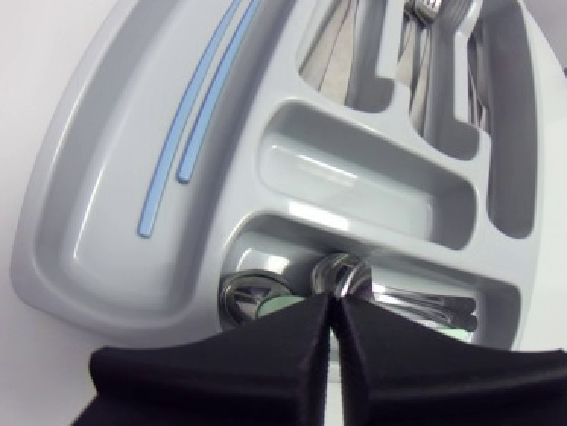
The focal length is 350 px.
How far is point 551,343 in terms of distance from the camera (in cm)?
23.8

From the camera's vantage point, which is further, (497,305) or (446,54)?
(446,54)

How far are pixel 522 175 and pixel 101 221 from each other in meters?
0.270

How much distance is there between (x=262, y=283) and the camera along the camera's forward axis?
14.6 centimetres

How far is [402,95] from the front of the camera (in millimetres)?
167

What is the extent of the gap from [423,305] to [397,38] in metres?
0.176

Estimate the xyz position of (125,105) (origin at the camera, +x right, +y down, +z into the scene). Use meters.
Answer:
(-0.087, -0.056, 0.167)

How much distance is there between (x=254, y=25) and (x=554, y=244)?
12.88 inches

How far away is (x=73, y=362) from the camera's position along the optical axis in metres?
0.138

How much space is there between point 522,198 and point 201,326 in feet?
0.720

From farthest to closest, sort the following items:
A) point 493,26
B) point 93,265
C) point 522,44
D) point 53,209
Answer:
point 493,26, point 522,44, point 93,265, point 53,209

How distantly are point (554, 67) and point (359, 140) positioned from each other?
16.24 inches

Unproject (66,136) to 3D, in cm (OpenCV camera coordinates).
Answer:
(-9.3, -3.1, 12.2)

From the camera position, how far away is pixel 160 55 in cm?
17.8

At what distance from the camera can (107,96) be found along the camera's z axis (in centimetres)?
14.9

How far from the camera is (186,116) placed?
0.573ft

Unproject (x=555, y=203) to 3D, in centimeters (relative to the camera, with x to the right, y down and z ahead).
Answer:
(27.5, -1.0, 27.3)

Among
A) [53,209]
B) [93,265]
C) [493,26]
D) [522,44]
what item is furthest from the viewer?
[493,26]

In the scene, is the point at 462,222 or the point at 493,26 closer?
the point at 462,222

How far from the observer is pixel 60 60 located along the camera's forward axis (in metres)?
0.160

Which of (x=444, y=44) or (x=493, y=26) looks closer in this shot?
(x=444, y=44)

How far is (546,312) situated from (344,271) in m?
0.238

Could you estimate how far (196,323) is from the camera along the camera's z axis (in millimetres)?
130
